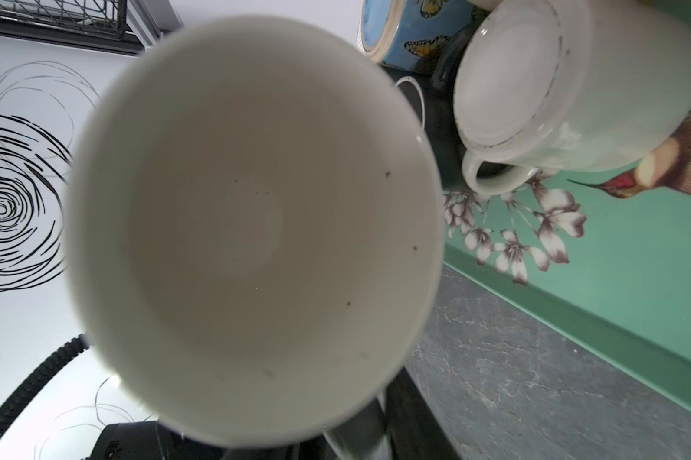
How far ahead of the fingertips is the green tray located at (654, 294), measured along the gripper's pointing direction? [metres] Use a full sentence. In the gripper's forward direction, the gap from the tips to the green tray measures 0.058 meters.
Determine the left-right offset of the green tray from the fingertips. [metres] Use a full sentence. Laterally, the green tray lies away from the gripper tips by 0.165 meters to the right.
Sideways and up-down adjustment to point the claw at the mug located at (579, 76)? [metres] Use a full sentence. Pointing the fingers straight at the mug located at (579, 76) calls for a shift of 0.098 meters to the right and 0.081 meters up.
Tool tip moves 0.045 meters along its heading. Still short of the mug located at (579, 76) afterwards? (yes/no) Yes.
